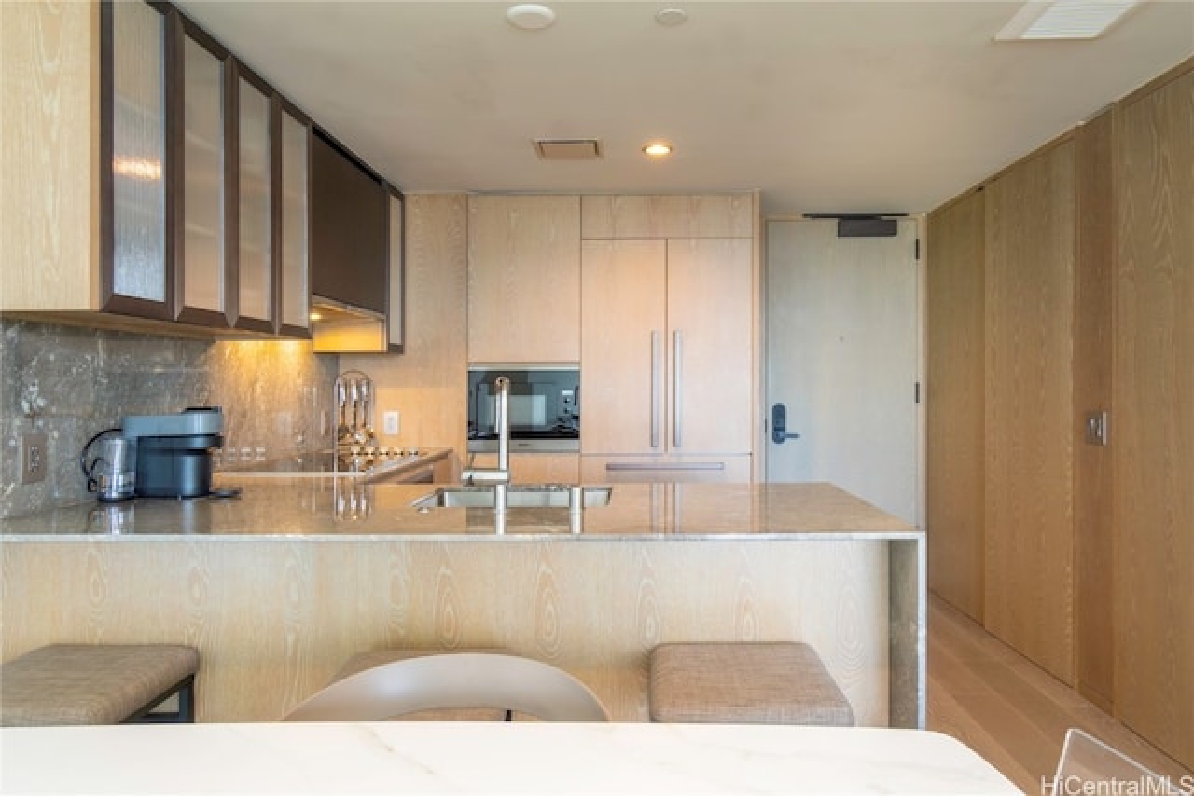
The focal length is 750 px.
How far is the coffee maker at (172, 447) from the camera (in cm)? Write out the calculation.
Endpoints: (121, 433), (223, 433)
Actual size ≈ 30.6 cm
Size in pixels = 223 - 121 = 102 px
Distance = focal length * actual size / size in pixels = 750 * 30.6 / 102 = 225.0 cm
